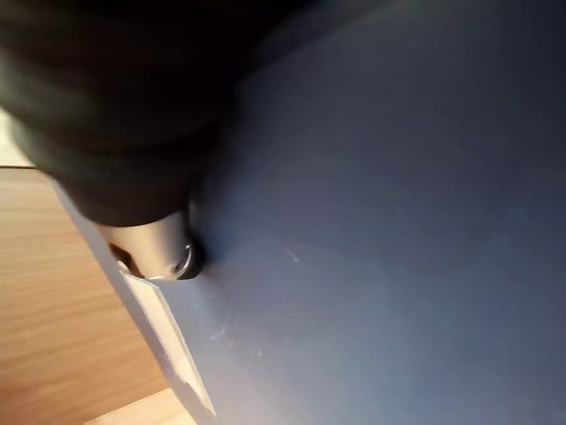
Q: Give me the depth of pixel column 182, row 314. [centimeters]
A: Roughly 15.7 cm.
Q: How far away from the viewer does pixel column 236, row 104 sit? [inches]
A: I'd estimate 3.0 in.
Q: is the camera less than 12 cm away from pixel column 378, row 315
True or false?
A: True
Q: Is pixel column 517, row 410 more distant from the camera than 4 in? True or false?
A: False
